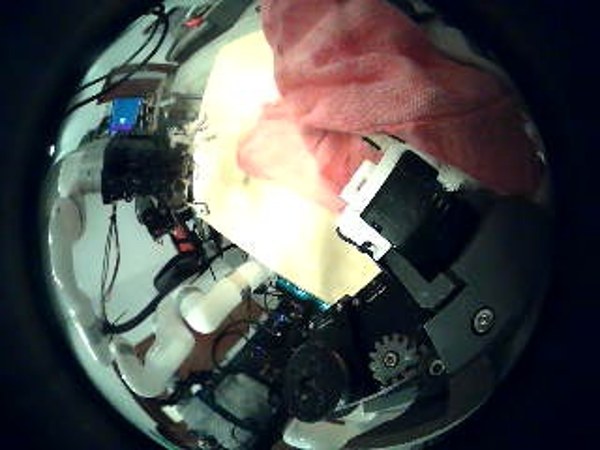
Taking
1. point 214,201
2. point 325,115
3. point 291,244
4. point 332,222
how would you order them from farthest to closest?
1. point 214,201
2. point 291,244
3. point 332,222
4. point 325,115

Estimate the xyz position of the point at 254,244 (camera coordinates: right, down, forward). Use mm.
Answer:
(-132, 77, 444)

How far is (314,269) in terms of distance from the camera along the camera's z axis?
359 mm

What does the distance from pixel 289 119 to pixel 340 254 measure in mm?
320

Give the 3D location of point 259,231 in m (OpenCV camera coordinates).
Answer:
(-0.105, 0.031, 0.412)

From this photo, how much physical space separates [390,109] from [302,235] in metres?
0.313

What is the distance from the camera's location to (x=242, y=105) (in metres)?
0.309

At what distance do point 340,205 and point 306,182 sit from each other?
8.3 cm

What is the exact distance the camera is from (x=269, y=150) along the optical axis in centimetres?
30.6

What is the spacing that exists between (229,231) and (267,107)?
16.28 inches

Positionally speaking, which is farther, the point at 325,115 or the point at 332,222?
the point at 332,222

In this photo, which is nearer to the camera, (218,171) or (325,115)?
(325,115)

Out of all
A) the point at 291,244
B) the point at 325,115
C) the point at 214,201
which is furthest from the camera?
the point at 214,201

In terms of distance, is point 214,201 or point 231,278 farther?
point 214,201

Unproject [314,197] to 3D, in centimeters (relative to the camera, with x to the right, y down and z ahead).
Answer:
(4.0, -4.8, 28.9)

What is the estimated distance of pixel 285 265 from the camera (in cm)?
40.3

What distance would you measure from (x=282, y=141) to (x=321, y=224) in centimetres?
20.4

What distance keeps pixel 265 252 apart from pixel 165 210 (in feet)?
0.959

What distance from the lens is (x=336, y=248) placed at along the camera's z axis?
311 mm

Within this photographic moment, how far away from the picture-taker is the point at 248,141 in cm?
32.8

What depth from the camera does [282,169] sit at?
30.4 centimetres

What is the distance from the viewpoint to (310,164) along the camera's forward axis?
0.269 metres

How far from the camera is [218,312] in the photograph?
29.6 centimetres
